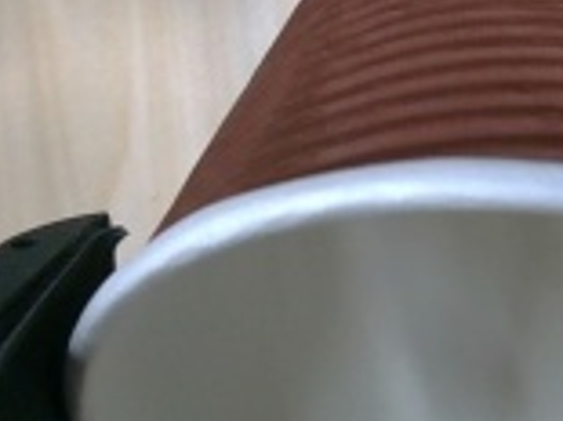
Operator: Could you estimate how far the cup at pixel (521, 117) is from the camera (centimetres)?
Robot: 5.4 cm
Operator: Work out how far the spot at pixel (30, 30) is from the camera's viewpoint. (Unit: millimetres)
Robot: 259 mm
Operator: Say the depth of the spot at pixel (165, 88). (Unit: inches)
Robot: 9.4 in
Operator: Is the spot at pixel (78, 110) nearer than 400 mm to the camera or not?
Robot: Yes
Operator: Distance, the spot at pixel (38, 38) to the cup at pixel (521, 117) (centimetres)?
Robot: 22.8 cm
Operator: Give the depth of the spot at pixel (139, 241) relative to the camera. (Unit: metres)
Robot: 0.240 m
